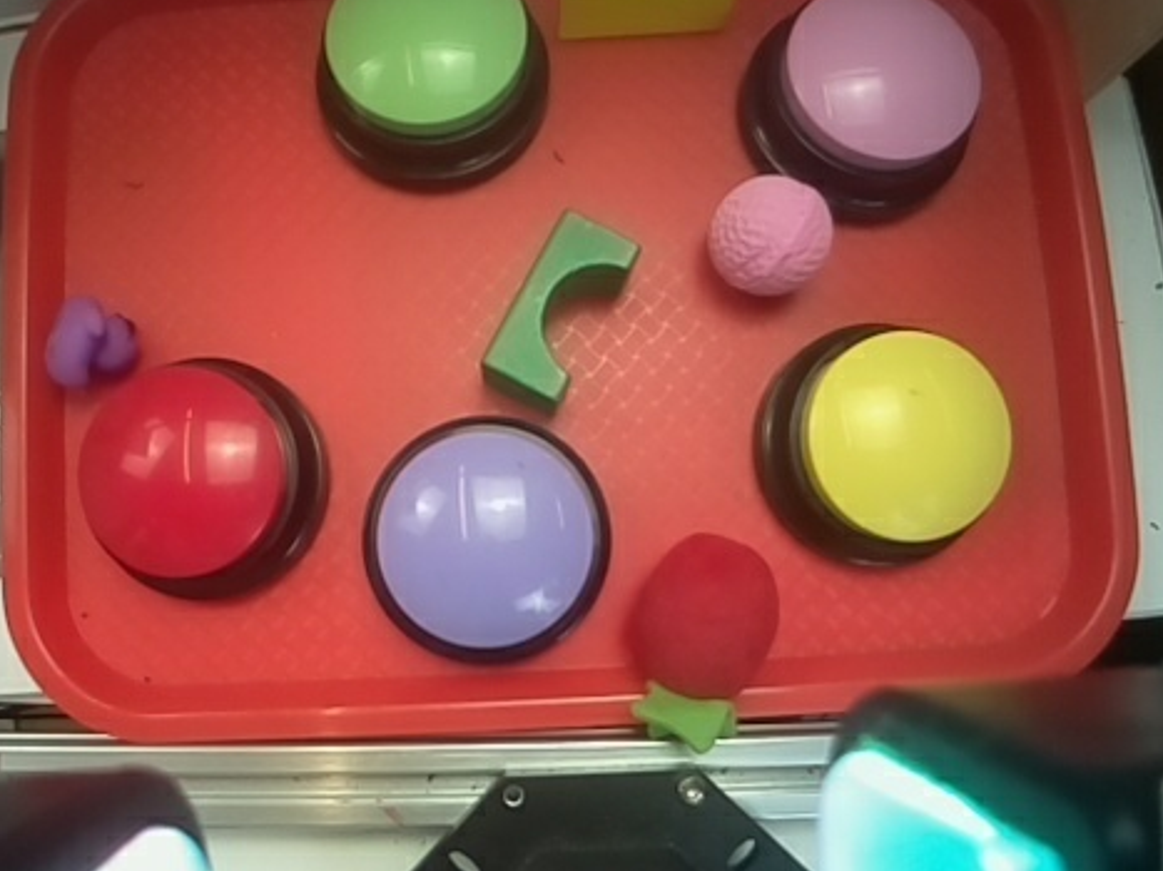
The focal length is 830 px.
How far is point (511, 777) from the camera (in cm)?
28.0
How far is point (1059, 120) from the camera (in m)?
0.304
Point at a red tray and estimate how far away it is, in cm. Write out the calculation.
Pixel: (180, 192)
Endpoints: (6, 353), (1108, 295)
Apparent span = sqrt((1108 - 6)^2 + (353 - 295)^2) = 1104 px
Physical span: about 41.0 cm
Depth = focal length * physical span / apparent span = 830 * 41.0 / 1104 = 30.8 cm
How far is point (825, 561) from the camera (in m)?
0.300
